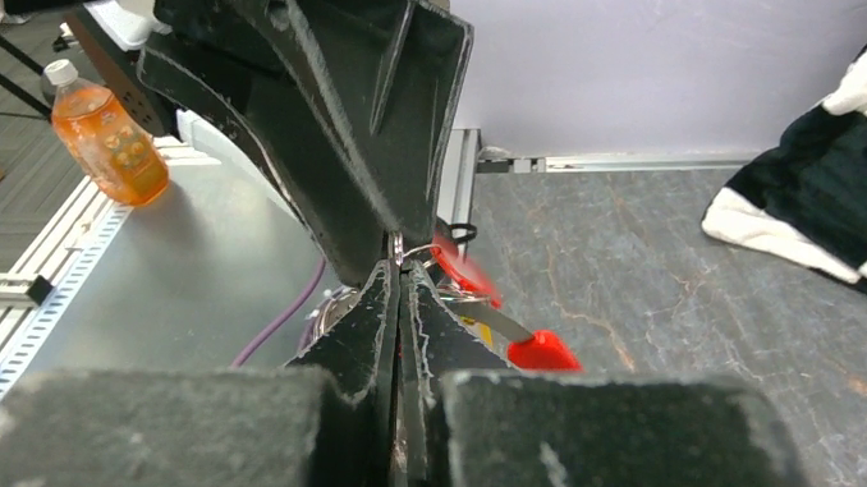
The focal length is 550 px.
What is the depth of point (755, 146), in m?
0.69
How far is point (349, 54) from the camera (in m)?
0.18
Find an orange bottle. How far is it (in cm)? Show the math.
Pixel: (109, 143)
Endpoints: (45, 70), (155, 198)
Size in the image = sqrt((155 - 45)**2 + (198 - 70)**2) = 169 px
True size ~ 20.3 cm
Depth = focal length * true size / size in the image = 550 * 20.3 / 169 = 66.1 cm
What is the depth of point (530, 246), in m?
0.60
